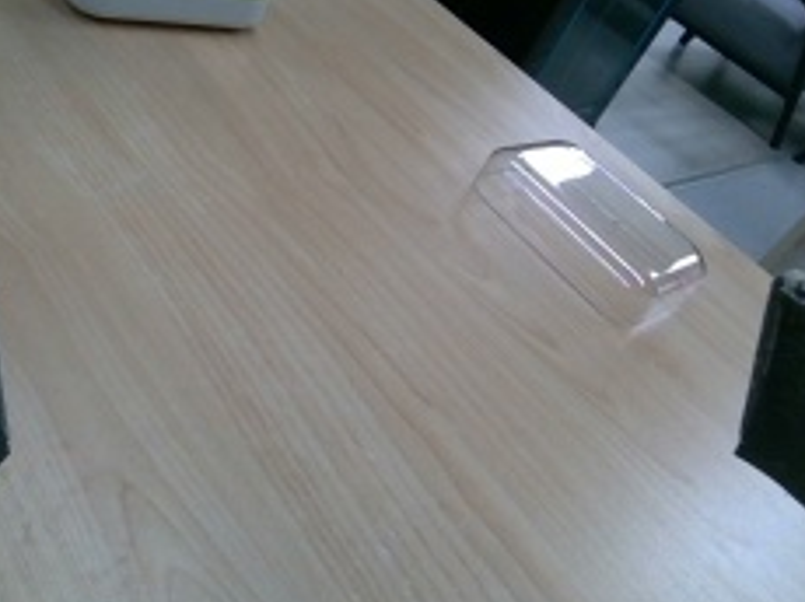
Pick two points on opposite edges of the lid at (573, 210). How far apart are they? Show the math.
Physical size ≈ 12.5 cm
Endpoints: (508, 147), (662, 295)
Size in pixels = sqrt((662 - 508)^2 + (295 - 147)^2) = 214 px
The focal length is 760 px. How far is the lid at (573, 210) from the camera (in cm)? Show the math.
Depth = focal length * physical size / size in pixels = 760 * 12.5 / 214 = 44.4 cm
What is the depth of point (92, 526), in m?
0.224
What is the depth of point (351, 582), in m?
0.241
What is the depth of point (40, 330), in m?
0.270
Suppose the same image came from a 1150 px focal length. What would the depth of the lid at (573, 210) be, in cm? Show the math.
Depth = focal length * physical size / size in pixels = 1150 * 12.5 / 214 = 67.2 cm
